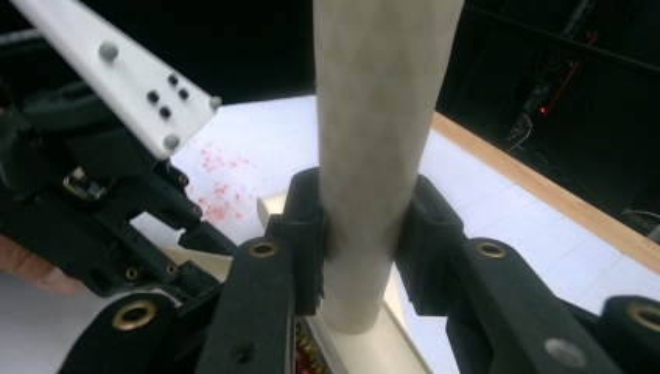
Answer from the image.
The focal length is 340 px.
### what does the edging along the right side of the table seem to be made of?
it looks like light-coloured wood.

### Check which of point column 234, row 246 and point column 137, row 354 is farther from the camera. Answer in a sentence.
The farther one is point column 234, row 246.

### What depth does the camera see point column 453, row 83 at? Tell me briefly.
Looks like 1.378m.

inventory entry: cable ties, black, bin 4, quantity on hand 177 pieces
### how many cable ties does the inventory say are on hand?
the inventory lists 177 pieces on hand.

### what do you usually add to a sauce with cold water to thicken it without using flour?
cornstarch

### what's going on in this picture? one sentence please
a black gripper is gripping an upright cream-coloured cylinder above a white tabletop, with another black robot arm at the left and some reddish bits scattered on the table.

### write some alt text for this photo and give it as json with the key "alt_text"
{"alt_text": "black robot gripper holding a cream, faceted cylinder over a white table with small red bits scattered on it"}

